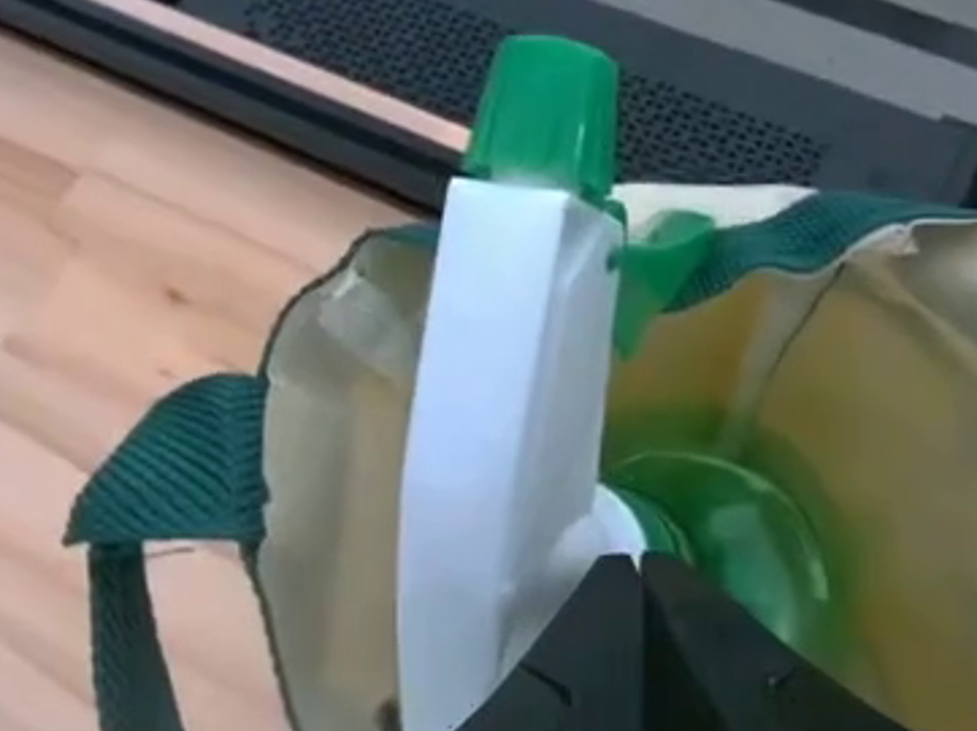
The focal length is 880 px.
> Find the true width of the green cap @ (545, 115). Answer in mm.
18 millimeters
